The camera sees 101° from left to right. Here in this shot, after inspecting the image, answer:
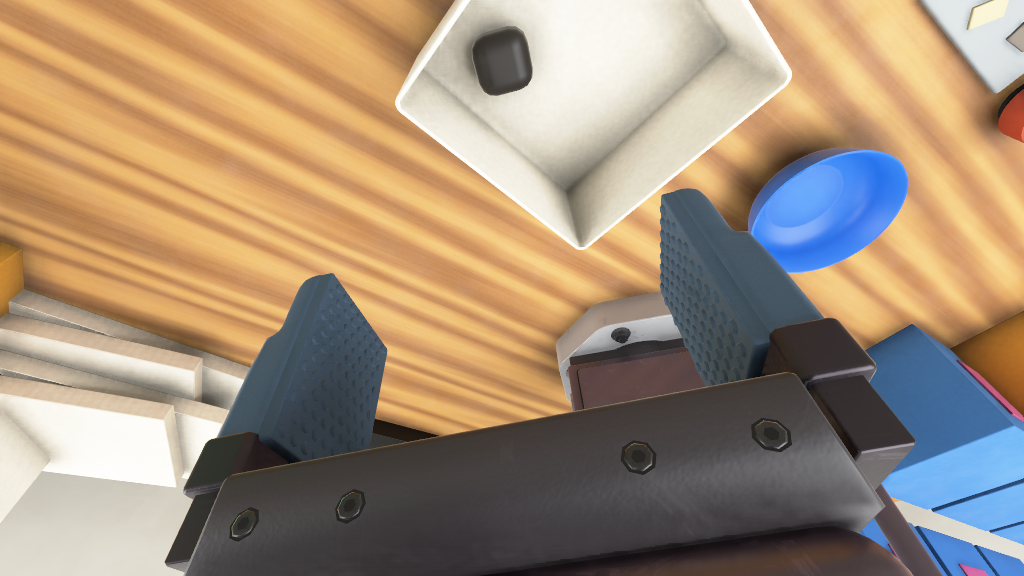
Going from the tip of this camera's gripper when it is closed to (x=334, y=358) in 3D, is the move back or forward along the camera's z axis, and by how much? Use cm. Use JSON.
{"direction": "back", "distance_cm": 1.8}

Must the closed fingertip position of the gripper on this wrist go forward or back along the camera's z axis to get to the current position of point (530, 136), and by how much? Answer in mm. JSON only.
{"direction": "forward", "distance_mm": 292}

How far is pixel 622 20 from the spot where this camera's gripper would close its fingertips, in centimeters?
33.3

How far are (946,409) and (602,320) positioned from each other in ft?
1.571

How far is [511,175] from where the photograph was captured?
1.224 feet

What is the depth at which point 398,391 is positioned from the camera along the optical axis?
713 mm

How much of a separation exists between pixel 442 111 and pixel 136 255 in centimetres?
43.9

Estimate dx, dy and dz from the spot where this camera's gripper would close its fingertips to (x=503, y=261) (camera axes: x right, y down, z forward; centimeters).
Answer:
(-0.9, -3.2, 40.2)

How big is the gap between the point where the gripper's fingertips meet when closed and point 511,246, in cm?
39.0

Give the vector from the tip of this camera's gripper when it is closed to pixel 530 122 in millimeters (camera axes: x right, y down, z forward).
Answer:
(20, -160, 282)

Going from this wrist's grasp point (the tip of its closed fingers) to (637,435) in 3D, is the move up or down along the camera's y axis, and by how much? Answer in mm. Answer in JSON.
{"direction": "down", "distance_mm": 23}

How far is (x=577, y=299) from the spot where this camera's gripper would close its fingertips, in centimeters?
46.1

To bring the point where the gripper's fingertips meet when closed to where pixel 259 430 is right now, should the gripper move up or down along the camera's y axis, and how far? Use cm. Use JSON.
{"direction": "down", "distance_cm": 3.1}

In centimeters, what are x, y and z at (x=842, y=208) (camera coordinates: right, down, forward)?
(37.6, -9.1, 48.2)

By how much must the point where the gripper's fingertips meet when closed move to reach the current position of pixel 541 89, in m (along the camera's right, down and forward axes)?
(0.029, -0.183, 0.262)

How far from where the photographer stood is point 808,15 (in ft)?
1.193

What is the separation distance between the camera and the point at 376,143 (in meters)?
0.427

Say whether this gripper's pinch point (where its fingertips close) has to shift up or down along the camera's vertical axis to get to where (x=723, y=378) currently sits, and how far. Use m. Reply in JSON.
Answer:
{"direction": "down", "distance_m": 0.022}

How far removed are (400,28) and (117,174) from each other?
1.118 ft

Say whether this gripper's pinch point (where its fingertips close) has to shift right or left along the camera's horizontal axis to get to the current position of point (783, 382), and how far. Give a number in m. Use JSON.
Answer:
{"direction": "right", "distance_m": 0.041}
